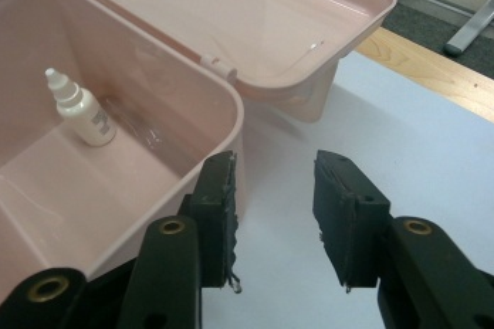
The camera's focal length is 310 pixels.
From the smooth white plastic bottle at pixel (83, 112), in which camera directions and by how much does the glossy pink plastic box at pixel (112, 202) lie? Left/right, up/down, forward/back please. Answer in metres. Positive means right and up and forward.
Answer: [0.021, -0.075, 0.009]
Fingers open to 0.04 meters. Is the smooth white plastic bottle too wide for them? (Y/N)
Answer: N
